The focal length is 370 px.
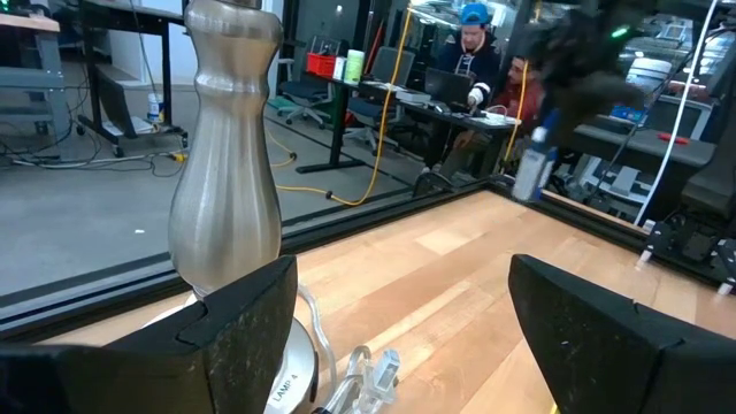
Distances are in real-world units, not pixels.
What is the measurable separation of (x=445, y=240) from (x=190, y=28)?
451mm

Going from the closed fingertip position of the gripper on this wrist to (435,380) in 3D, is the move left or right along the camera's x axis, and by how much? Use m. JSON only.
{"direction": "right", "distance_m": 0.043}

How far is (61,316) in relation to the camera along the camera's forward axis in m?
0.287

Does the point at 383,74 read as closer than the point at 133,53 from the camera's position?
Yes

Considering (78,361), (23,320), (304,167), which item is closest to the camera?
(78,361)

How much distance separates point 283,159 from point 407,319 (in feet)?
9.032

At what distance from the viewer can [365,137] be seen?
351.0 centimetres

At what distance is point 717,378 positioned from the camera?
0.048m

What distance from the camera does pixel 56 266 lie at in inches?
59.77

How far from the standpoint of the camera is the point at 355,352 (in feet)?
1.015

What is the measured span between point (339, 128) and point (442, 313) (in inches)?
101.15

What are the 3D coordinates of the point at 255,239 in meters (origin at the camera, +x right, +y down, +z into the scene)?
(-0.058, 0.014, 0.186)

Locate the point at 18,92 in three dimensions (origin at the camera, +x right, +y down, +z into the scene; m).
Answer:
(-2.407, -0.809, 2.520)

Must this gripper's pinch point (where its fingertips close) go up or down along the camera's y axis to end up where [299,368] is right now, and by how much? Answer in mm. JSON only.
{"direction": "down", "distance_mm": 90}

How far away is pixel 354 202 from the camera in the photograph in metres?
2.470

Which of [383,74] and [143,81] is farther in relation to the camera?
[143,81]

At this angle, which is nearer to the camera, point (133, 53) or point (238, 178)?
point (238, 178)

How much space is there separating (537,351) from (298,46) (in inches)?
175.24

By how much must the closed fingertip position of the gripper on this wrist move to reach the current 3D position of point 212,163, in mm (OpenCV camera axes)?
(-83, -41, 60)

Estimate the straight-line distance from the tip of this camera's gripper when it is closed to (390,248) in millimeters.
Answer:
386

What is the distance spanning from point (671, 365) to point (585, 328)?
1.8 cm

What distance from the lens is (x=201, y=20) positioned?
0.146 meters

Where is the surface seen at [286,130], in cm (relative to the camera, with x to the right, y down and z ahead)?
(-84.1, -80.2, 371.2)

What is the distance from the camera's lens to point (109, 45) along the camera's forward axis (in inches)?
131.74

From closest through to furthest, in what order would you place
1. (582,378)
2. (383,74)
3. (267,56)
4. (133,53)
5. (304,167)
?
(582,378)
(267,56)
(383,74)
(304,167)
(133,53)

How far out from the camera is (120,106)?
2602mm

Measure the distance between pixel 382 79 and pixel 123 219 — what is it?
1699mm
